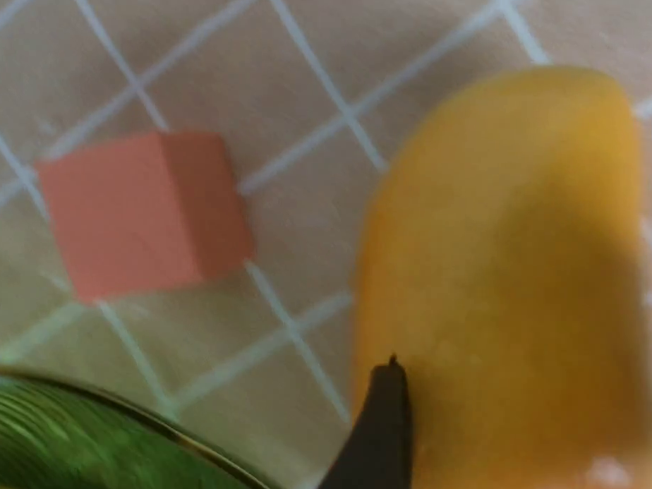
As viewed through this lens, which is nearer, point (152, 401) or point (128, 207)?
point (128, 207)

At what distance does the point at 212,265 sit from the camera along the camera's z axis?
167 millimetres

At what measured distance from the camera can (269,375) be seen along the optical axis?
0.659 ft

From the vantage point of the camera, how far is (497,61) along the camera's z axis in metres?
0.174

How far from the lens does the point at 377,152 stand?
18.7cm

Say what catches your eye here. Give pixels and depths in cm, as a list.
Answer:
- mango (499,275): 11.4 cm

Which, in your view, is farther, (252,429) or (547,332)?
(252,429)

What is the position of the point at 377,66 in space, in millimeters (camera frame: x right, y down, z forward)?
(15, -50, 183)

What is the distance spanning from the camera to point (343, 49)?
18.8cm

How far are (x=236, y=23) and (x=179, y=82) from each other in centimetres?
2.5

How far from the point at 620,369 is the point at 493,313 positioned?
0.025m

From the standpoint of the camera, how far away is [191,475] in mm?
203

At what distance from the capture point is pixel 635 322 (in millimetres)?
119

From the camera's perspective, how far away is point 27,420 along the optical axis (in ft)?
0.677

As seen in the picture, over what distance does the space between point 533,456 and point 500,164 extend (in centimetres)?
5.4

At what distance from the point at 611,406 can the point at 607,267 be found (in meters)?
0.025

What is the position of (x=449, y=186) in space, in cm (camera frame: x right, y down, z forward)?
(2.4, -1.2, 12.7)

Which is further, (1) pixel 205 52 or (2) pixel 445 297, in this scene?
(1) pixel 205 52
